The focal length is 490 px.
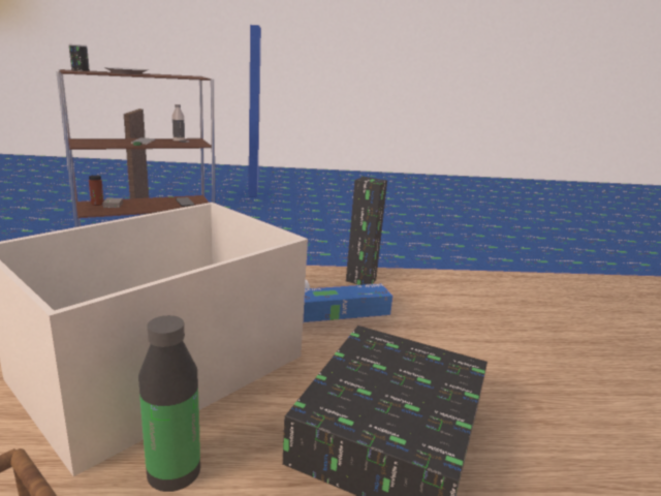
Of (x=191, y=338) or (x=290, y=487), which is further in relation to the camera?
(x=191, y=338)

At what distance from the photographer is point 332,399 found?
0.49m

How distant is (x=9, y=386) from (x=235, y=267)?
12.00 inches

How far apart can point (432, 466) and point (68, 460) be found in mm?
332

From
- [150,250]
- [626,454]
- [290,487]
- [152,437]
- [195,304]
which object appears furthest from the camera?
[150,250]

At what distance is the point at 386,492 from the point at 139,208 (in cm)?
223.5

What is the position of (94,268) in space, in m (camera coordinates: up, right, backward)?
(-0.026, -0.299, -0.609)

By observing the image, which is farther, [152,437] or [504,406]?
[504,406]

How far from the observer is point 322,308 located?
749 millimetres

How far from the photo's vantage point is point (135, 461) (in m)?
0.47

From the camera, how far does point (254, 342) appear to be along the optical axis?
1.916ft

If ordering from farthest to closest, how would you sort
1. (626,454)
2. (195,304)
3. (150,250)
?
(150,250) > (626,454) > (195,304)

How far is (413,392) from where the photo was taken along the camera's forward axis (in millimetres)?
509

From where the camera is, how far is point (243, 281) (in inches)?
21.29

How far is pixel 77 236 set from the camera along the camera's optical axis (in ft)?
1.91

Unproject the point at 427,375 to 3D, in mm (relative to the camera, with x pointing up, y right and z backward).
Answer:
(-140, 106, -539)

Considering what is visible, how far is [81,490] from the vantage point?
17.15 inches

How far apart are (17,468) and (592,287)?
97.7cm

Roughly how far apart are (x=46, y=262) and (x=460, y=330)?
0.58 m

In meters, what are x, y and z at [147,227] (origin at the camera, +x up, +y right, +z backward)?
(0.027, -0.247, -0.648)

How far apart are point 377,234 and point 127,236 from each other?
0.42 meters

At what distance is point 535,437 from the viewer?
549 millimetres
